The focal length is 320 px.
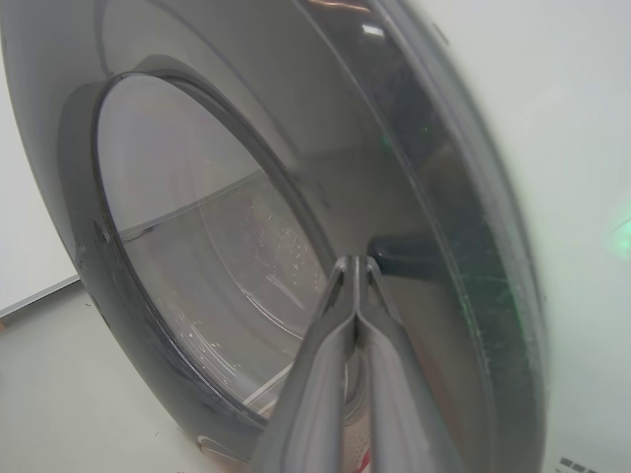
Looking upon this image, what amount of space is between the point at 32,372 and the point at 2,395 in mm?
72

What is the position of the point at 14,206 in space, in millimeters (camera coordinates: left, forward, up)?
(761, 864, 75)

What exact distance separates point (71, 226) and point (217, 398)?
0.214 m

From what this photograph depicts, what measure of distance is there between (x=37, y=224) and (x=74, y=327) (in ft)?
0.965

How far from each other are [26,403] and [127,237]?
0.667 meters

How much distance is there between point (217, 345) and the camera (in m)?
0.338

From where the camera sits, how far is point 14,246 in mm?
888

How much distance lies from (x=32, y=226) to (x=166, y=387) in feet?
2.776

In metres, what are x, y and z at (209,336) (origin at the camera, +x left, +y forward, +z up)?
(0.111, 0.341, -0.104)

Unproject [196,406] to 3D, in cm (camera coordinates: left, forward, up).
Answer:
(11.9, 32.1, -16.9)

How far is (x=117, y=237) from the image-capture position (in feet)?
1.071

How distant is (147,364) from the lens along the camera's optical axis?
34.6cm

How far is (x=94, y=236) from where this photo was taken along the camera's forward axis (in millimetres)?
323

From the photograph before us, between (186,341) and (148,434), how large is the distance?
1.380 feet

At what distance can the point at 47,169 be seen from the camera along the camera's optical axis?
0.290m

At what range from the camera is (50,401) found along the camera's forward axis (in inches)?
27.23

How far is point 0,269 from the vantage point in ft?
2.865

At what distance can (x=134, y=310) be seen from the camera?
0.341 meters
